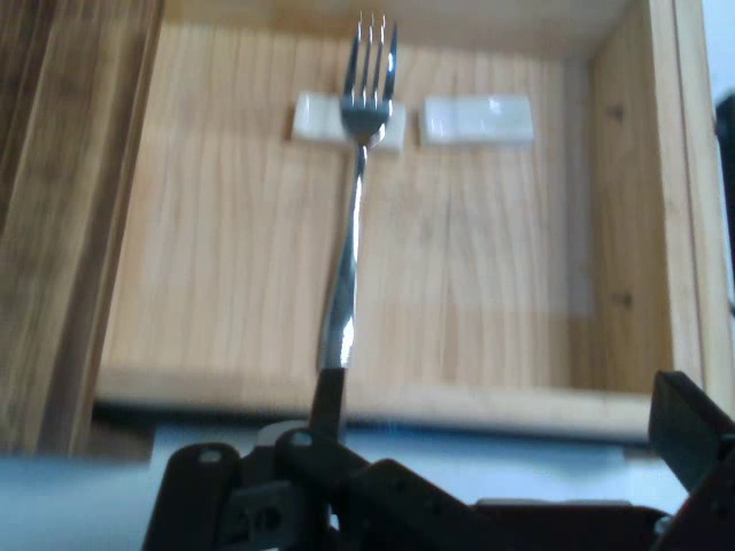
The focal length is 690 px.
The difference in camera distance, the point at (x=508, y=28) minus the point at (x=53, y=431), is 167 mm.
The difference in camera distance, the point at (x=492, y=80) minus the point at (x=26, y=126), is 154 mm.
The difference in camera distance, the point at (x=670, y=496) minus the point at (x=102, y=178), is 106 mm.
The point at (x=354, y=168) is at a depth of 464 mm.
